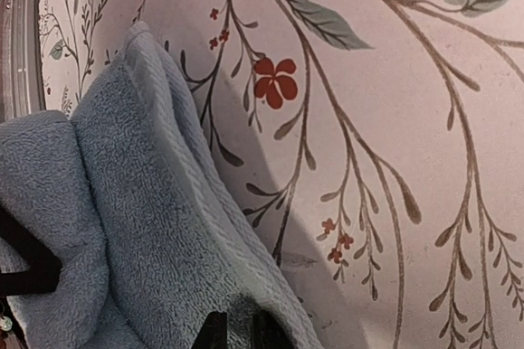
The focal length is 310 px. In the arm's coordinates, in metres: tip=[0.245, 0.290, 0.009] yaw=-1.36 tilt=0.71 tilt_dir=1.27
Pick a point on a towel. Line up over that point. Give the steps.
Towel: at (138, 208)
Going straight down, the gripper lands at: (252, 312)
Gap right in the image ~ -0.040 m
Gap up in the image ~ 0.035 m
Image right, in the arm's axes = (cos(yaw), sin(yaw)) = (cos(-1.36), sin(-1.36)) = (0.209, -0.978)
Image up, in the arm's axes = (-sin(yaw), cos(yaw)) = (0.978, 0.209)
Move = gap right * image right + gap up * image up = -0.040 * (0.209, -0.978) + 0.035 * (0.978, 0.209) = (0.026, 0.046) m
Goal = tip + move = (0.245, 0.290) + (0.026, 0.046) = (0.271, 0.336) m
Distance to move = sqrt(0.026**2 + 0.046**2) = 0.053 m
Lined up before moving (within 0.02 m)? 0.053 >= 0.02, so no
